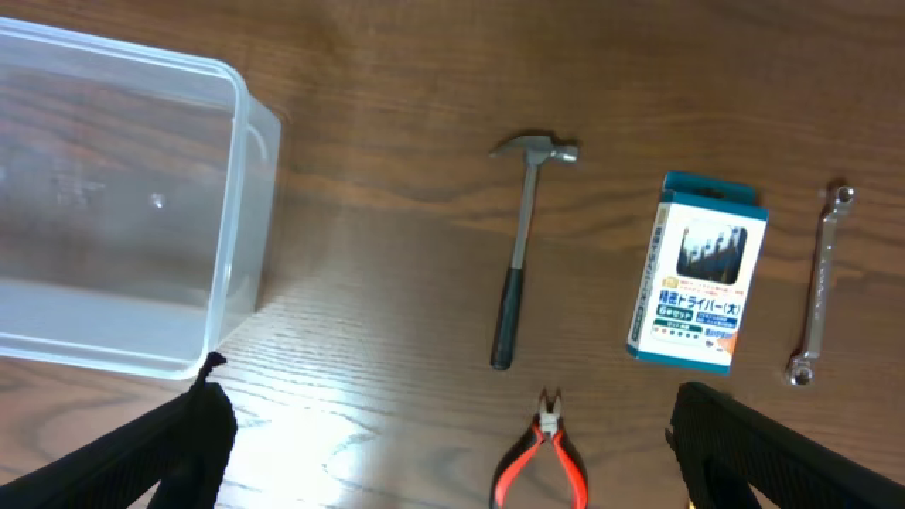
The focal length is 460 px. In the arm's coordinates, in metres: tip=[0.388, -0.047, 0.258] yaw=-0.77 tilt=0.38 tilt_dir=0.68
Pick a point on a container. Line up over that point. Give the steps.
Container: at (139, 136)
Spot straight below the gripper: (433, 278)
Gap right in the picture ≈ -0.226 m
Gap up in the picture ≈ 0.110 m
Picture right, in the arm's axes = (cos(yaw), sin(yaw)) = (cos(-0.77), sin(-0.77)) = (0.718, -0.696)
Picture up, in the arm's axes = (-sin(yaw), cos(yaw)) = (0.696, 0.718)
Move = gap right * picture right + gap up * picture up = -0.226 * (0.718, -0.696) + 0.110 * (0.696, 0.718) = (-0.086, 0.236) m
Goal = tip + move = (0.388, -0.047) + (-0.086, 0.236) = (0.302, 0.189) m
Length of the move = sqrt((-0.086)^2 + 0.236^2) = 0.251 m
Lined up to begin with (within 0.02 m)? 0.251 >= 0.02, so no
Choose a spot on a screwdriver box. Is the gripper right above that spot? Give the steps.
Screwdriver box: at (711, 221)
Spot straight below the gripper: (433, 278)
Gap right in the picture ≈ 0.209 m
Gap up in the picture ≈ 0.047 m
Picture right, in the arm's axes = (cos(yaw), sin(yaw)) = (cos(-0.77), sin(-0.77)) = (0.718, -0.696)
Picture up, in the arm's axes = (-sin(yaw), cos(yaw)) = (0.696, 0.718)
Move = gap right * picture right + gap up * picture up = 0.209 * (0.718, -0.696) + 0.047 * (0.696, 0.718) = (0.183, -0.112) m
Goal = tip + move = (0.388, -0.047) + (0.183, -0.112) = (0.571, -0.159) m
Length of the move = sqrt(0.183^2 + (-0.112)^2) = 0.215 m
Lined up (within 0.02 m)? 0.215 >= 0.02, so no
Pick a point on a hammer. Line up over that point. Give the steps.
Hammer: at (542, 150)
Spot straight below the gripper: (433, 278)
Gap right in the picture ≈ 0.081 m
Gap up in the picture ≈ 0.099 m
Picture right, in the arm's axes = (cos(yaw), sin(yaw)) = (cos(-0.77), sin(-0.77)) = (0.718, -0.696)
Picture up, in the arm's axes = (-sin(yaw), cos(yaw)) = (0.696, 0.718)
Move = gap right * picture right + gap up * picture up = 0.081 * (0.718, -0.696) + 0.099 * (0.696, 0.718) = (0.127, 0.015) m
Goal = tip + move = (0.388, -0.047) + (0.127, 0.015) = (0.515, -0.032) m
Length of the move = sqrt(0.127^2 + 0.015^2) = 0.128 m
Lined up to begin with (within 0.02 m)? 0.128 >= 0.02, so no
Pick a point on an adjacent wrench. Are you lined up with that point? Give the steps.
Adjacent wrench: at (799, 372)
Spot straight below the gripper: (433, 278)
Gap right in the picture ≈ 0.304 m
Gap up in the picture ≈ -0.078 m
Picture right, in the arm's axes = (cos(yaw), sin(yaw)) = (cos(-0.77), sin(-0.77)) = (0.718, -0.696)
Picture up, in the arm's axes = (-sin(yaw), cos(yaw)) = (0.696, 0.718)
Move = gap right * picture right + gap up * picture up = 0.304 * (0.718, -0.696) + (-0.078) * (0.696, 0.718) = (0.164, -0.268) m
Goal = tip + move = (0.388, -0.047) + (0.164, -0.268) = (0.552, -0.315) m
Length of the move = sqrt(0.164^2 + (-0.268)^2) = 0.314 m
Lined up (within 0.02 m)? 0.314 >= 0.02, so no
